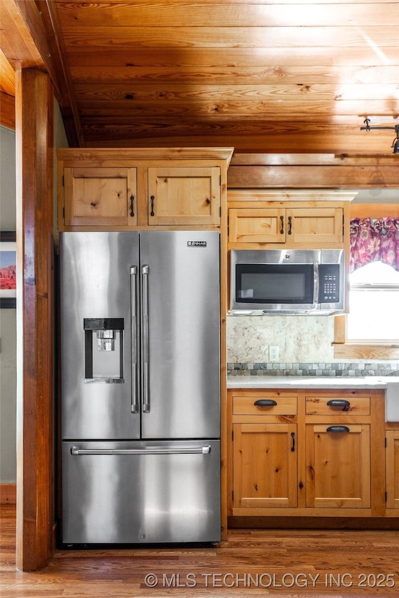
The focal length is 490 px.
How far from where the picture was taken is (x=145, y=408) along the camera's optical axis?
283 centimetres

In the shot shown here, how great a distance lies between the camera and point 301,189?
3693 millimetres

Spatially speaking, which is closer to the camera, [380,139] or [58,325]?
[58,325]

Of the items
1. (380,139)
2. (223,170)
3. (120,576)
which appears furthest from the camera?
(380,139)

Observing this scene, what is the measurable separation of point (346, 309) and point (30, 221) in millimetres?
2180

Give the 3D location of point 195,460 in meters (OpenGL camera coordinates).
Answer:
(-0.02, -0.94, -2.85)

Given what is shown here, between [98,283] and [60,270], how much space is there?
239mm

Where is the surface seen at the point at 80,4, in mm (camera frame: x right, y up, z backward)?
(-628, 1552, -2594)

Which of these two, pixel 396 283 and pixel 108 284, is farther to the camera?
pixel 396 283

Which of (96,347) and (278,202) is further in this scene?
(278,202)

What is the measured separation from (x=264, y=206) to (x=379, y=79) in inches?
41.9

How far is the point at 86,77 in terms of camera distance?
10.0ft

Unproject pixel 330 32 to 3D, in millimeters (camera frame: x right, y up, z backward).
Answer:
(729, 1488, -2754)

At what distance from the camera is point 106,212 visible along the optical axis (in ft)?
9.64

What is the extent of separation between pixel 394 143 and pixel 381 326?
138cm

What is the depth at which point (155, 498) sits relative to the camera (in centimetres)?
283

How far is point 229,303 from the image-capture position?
11.3 ft

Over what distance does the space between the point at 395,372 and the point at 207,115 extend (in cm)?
235

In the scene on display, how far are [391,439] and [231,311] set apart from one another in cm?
132

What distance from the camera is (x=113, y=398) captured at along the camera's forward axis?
2.84 meters

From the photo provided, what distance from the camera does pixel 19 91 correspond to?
2.61 metres

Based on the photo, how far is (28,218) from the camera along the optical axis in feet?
8.59

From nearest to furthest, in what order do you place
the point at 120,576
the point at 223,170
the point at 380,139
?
the point at 120,576
the point at 223,170
the point at 380,139
